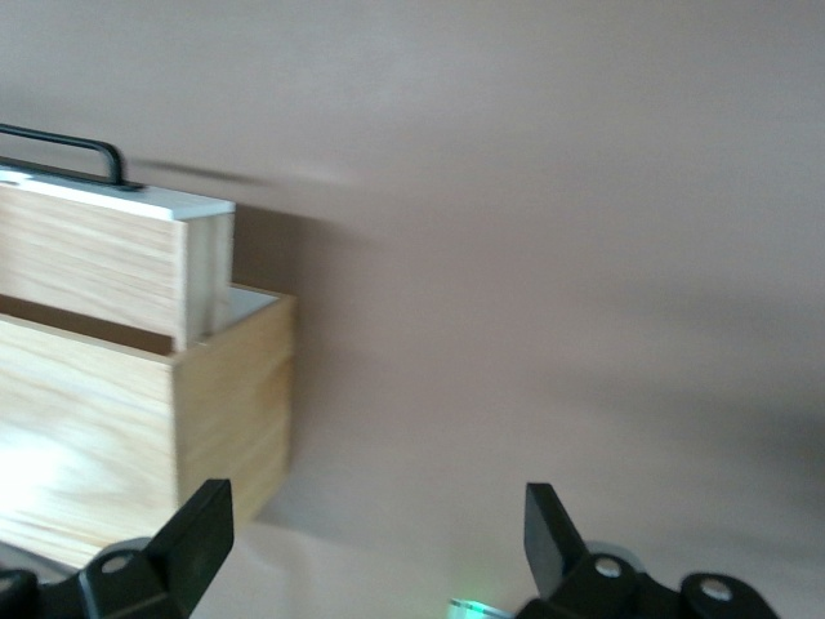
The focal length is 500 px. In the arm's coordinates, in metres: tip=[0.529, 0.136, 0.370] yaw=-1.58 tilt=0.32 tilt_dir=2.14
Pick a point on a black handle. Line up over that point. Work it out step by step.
Black handle: at (116, 167)
Going straight down, the gripper lands at: (498, 269)
Error right in the picture ~ -0.304 m
Error up in the picture ~ 0.104 m
Picture right, in the arm's axes = (cos(yaw), sin(yaw)) = (cos(-1.58), sin(-1.58)) = (-0.009, -1.000)
Picture up, in the arm's axes = (-sin(yaw), cos(yaw)) = (1.000, -0.009)
Move = error right * picture right + error up * picture up = -0.304 * (-0.009, -1.000) + 0.104 * (1.000, -0.009) = (0.107, 0.303) m
Target = tip + move = (0.529, 0.136) + (0.107, 0.303) = (0.636, 0.439) m
Distance to move = sqrt(0.107**2 + 0.303**2) = 0.321 m
Lined up before moving (within 0.02 m)? 0.321 >= 0.02, so no
